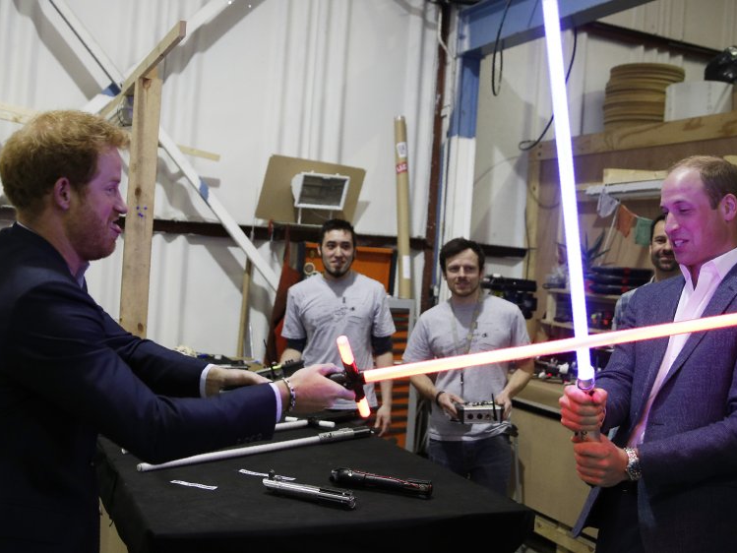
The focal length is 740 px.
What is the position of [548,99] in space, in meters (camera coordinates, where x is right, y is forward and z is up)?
(1.58, 6.46, 1.55)

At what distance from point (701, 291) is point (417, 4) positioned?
464 centimetres

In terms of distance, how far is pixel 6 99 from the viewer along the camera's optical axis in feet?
15.3

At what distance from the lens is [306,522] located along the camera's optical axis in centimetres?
197

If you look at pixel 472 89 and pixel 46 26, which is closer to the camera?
pixel 46 26

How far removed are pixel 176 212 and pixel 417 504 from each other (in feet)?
11.5

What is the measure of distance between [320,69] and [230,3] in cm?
77

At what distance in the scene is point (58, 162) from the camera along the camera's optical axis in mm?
1636

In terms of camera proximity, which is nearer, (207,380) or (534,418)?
(207,380)

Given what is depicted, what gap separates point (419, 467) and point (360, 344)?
179cm

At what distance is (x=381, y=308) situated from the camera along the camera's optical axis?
432 cm

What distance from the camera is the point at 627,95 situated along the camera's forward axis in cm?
594

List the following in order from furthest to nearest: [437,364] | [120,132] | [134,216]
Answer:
[134,216]
[120,132]
[437,364]

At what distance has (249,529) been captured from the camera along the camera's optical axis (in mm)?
1908

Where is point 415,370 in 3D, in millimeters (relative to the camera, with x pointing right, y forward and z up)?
(93, 1449, -183)

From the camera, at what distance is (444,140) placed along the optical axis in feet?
19.6

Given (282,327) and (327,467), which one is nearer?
(327,467)

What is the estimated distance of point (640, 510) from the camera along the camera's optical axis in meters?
1.72

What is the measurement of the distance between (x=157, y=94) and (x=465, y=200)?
2979mm

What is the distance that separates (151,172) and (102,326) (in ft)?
6.50

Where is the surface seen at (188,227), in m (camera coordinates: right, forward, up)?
(-1.23, 5.17, 0.33)

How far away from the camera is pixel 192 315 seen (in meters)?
5.23

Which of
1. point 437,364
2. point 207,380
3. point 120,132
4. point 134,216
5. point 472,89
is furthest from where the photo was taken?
point 472,89
